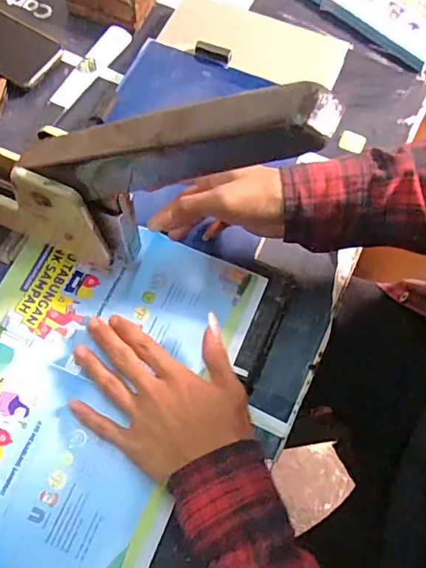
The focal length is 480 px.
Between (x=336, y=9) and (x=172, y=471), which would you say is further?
(x=336, y=9)

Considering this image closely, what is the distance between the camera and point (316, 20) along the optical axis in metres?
0.628

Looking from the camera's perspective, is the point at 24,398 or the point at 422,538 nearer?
the point at 24,398

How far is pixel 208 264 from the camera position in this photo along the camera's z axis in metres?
0.450

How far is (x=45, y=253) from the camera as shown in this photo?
0.438 metres

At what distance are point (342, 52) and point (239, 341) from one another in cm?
39.1

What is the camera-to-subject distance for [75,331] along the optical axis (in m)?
0.410

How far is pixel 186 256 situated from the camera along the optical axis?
17.68 inches

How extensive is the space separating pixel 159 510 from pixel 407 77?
0.547 metres

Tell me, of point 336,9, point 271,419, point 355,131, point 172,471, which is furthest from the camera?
point 336,9

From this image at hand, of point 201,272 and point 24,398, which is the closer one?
point 24,398

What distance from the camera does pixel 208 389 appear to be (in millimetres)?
358

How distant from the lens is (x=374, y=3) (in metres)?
0.625

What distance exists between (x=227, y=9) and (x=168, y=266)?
0.346 metres

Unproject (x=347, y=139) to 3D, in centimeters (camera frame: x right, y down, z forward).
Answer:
(14.7, -15.8, 55.5)

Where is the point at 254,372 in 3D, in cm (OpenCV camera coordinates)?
(3.6, 7.8, 42.0)

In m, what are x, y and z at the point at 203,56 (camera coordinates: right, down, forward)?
(-0.012, -0.251, 0.551)

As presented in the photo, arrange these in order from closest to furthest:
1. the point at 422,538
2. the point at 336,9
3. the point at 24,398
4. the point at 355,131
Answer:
the point at 24,398 → the point at 422,538 → the point at 355,131 → the point at 336,9

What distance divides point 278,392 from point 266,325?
62 mm

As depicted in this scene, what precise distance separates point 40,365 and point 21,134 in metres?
0.281

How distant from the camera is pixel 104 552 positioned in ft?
1.126

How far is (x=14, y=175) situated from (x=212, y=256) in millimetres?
194

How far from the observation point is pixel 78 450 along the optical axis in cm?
36.8
